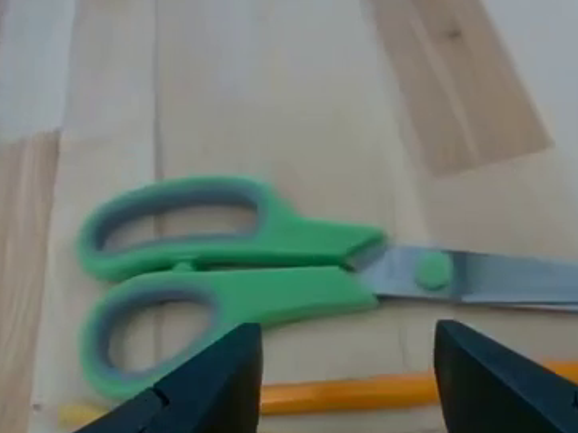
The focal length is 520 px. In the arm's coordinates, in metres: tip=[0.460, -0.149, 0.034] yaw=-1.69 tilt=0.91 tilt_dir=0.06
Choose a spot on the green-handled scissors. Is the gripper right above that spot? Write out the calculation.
Green-handled scissors: pixel (267, 269)
Where the gripper would land: (371, 394)
Error right in the image ≈ -0.029 m
Error up in the image ≈ 0.040 m
Image right, in the arm's axes = (cos(yaw), sin(yaw)) = (cos(-1.69), sin(-1.69)) = (-0.119, -0.993)
Image up, in the arm's axes = (-sin(yaw), cos(yaw)) = (0.993, -0.119)
Move = error right · image right + error up · image up = -0.029 · (-0.119, -0.993) + 0.040 · (0.993, -0.119) = (0.043, 0.024) m
Target = tip + move = (0.460, -0.149) + (0.043, 0.024) = (0.503, -0.125) m
Length of the move = √(0.043² + 0.024²) = 0.049 m
Lined up (within 0.02 m)? 0.049 ≥ 0.02, so no
